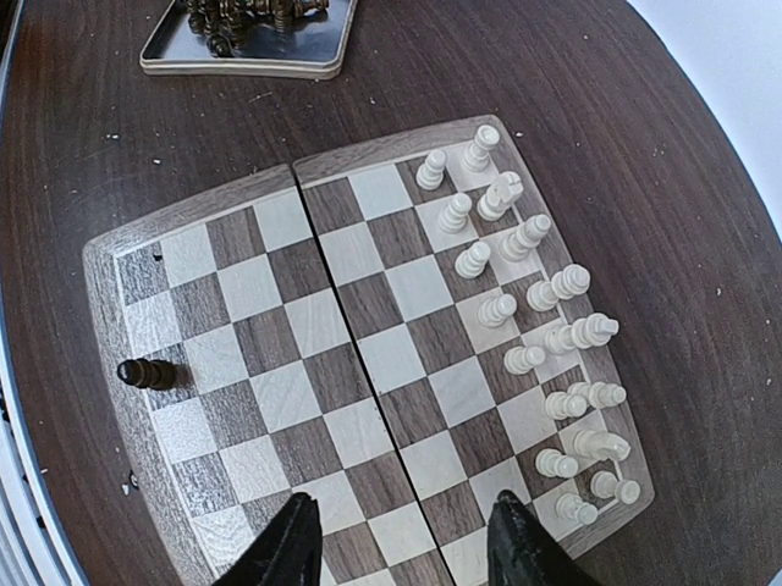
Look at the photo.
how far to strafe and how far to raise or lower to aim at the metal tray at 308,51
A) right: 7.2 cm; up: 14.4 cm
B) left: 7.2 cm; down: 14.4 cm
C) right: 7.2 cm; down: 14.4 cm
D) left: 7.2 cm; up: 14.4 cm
D
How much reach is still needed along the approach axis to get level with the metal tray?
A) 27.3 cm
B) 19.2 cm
A
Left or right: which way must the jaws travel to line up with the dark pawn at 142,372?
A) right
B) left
B
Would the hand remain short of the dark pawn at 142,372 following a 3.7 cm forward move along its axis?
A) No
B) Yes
B
